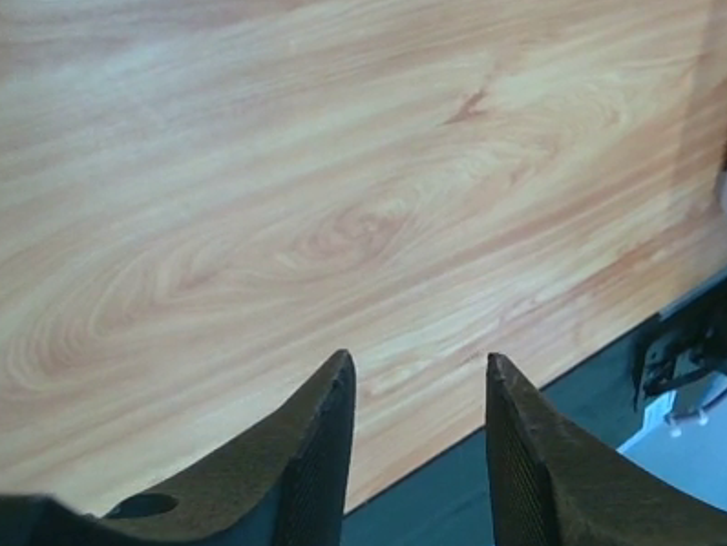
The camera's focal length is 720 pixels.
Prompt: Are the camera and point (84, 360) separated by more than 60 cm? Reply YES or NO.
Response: NO

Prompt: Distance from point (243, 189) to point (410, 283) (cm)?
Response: 10.4 cm

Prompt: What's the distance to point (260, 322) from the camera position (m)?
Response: 0.292 m

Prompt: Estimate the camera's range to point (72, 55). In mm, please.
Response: 209 mm

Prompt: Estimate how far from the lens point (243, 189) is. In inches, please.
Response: 10.3 in

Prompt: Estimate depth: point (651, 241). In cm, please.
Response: 45.6 cm

